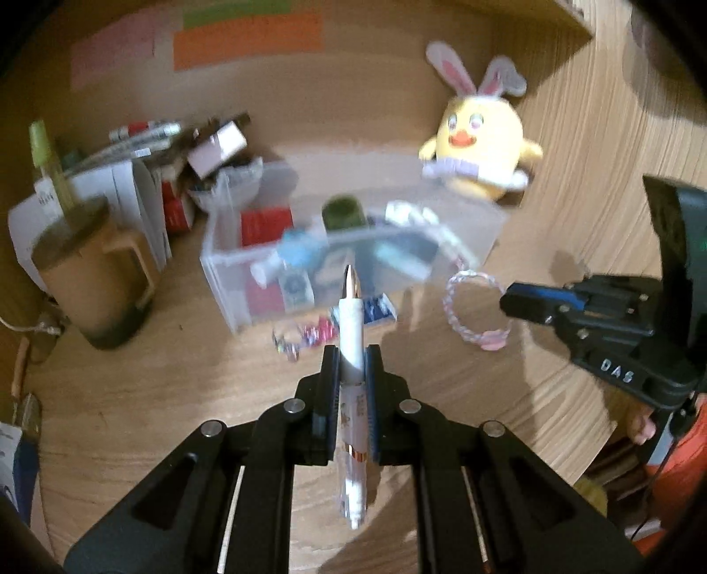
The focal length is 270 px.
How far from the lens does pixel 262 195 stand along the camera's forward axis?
290 millimetres

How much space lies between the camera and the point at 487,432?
0.199 feet

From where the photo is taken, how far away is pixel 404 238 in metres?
0.20

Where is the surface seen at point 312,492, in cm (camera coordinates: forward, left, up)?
(12.6, 2.4, -12.4)

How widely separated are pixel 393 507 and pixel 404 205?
0.30 metres

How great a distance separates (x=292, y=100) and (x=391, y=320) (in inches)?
13.08

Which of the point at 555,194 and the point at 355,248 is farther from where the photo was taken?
the point at 555,194

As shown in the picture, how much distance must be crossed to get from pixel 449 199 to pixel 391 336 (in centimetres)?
18.7

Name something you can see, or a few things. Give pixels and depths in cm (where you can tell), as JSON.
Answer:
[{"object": "table", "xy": [177, 389], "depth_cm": 16.4}, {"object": "tan mug", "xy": [95, 283]}, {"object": "white pen", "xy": [352, 336], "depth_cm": 11.5}]

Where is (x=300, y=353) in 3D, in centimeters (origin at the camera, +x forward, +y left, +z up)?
(19.8, 4.0, -5.2)

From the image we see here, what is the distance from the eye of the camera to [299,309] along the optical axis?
0.22 m

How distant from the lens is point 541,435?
14.7 cm

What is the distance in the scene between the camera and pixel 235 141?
0.27 m

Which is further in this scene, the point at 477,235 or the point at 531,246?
the point at 531,246

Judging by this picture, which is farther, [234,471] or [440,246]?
[440,246]

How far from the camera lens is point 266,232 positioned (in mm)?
260

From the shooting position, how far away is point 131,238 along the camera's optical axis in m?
0.15

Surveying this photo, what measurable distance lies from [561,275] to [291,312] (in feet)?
1.11
